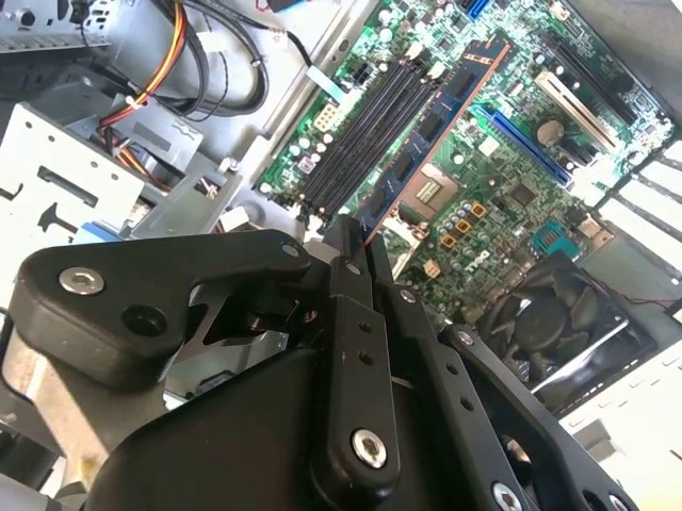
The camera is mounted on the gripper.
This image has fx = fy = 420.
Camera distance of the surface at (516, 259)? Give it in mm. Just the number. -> 385
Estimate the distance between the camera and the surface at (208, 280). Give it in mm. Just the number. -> 86
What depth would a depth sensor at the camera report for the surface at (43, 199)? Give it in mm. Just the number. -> 205
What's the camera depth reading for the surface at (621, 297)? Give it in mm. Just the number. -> 285
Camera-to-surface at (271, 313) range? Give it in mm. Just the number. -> 109
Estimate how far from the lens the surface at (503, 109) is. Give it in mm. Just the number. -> 322
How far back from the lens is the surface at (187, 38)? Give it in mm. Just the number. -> 277
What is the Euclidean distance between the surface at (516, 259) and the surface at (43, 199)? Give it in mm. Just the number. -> 357
